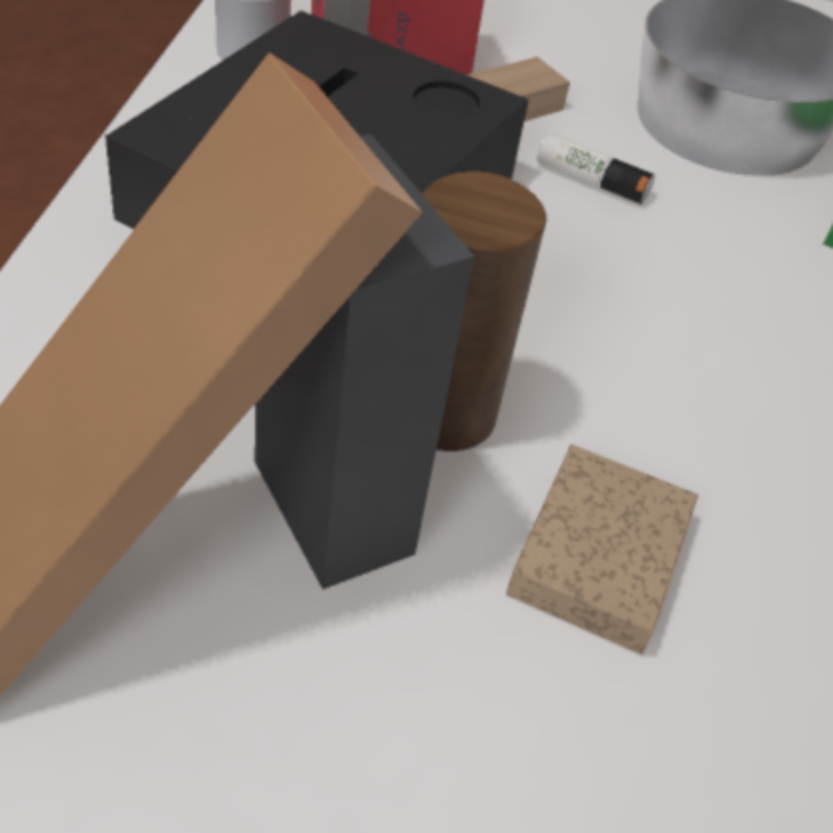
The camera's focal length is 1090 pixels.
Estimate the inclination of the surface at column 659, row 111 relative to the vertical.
11°
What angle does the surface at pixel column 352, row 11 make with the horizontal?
90°
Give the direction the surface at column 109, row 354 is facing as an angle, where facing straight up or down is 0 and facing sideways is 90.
50°
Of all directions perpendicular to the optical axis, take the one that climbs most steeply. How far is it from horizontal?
42°
